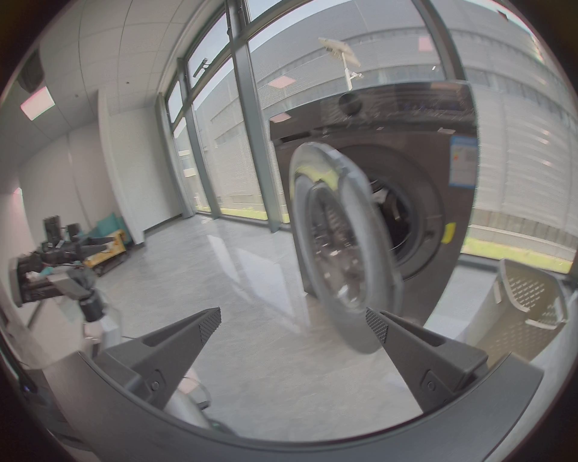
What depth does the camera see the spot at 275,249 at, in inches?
Approx. 50.9 inches
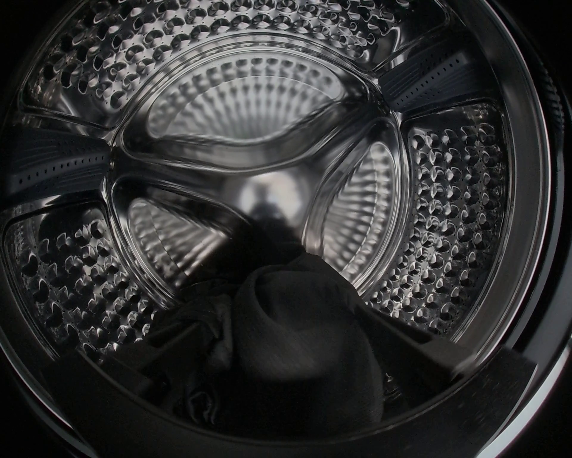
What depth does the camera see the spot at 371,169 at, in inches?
Approx. 8.8 inches
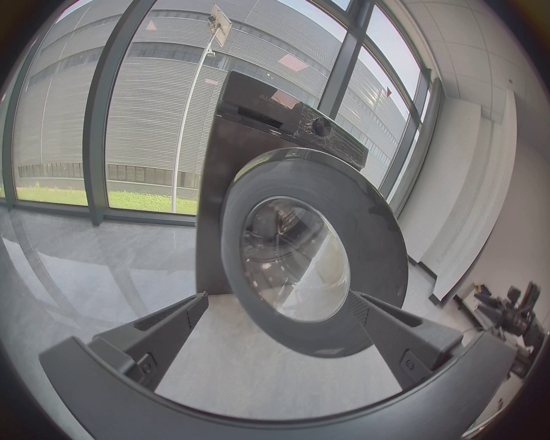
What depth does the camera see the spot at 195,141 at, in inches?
Approx. 31.1 inches
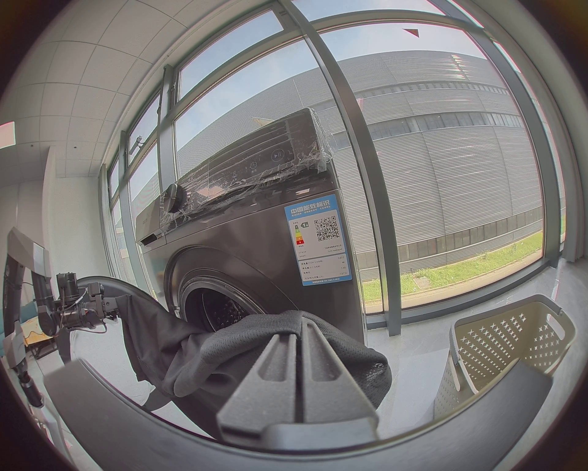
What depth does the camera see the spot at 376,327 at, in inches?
Approx. 29.6 inches
